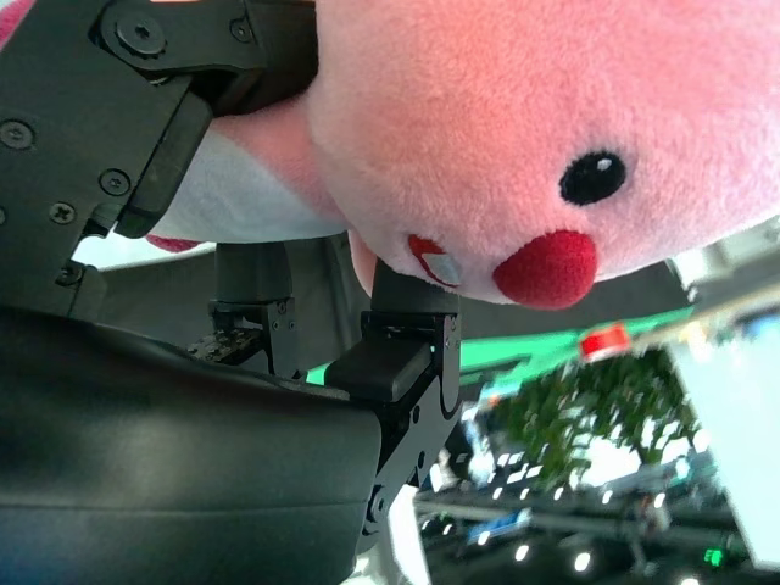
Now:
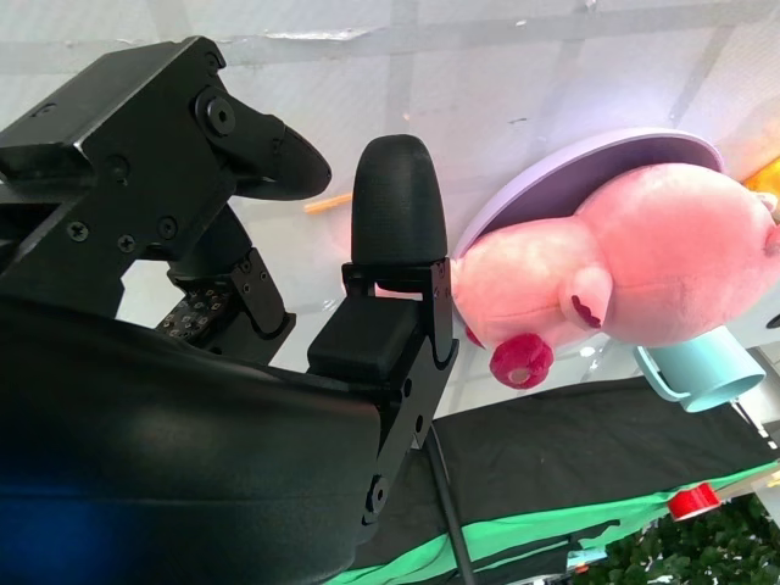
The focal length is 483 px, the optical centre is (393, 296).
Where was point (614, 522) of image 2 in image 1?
[526, 357]
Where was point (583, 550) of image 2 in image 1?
[497, 383]
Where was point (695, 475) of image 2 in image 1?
[611, 315]
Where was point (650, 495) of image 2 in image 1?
[562, 332]
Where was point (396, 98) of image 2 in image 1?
out of view
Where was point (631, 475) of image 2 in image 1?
[547, 313]
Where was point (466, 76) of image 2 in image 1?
out of view
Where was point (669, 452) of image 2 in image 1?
[590, 293]
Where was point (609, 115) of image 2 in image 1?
out of view
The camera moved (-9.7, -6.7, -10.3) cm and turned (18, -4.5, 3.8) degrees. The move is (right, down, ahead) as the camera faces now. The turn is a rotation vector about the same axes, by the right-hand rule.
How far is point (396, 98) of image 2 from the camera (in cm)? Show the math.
Match in image 1: out of view, so can't triangulate
Depth: about 22.9 cm
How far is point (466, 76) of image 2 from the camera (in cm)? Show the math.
Match in image 1: out of view, so can't triangulate
Depth: about 23.0 cm
